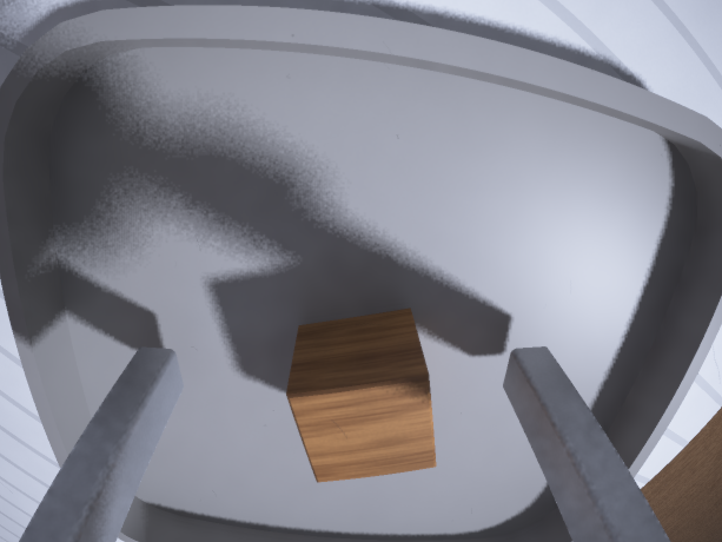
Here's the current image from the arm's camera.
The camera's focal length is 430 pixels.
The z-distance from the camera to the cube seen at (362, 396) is 3.7 in.
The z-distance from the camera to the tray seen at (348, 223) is 4.4 in.
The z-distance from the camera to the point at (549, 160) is 4.2 in.
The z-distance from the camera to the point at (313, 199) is 4.3 in.
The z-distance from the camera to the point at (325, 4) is 3.6 in.
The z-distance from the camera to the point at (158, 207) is 4.3 in.
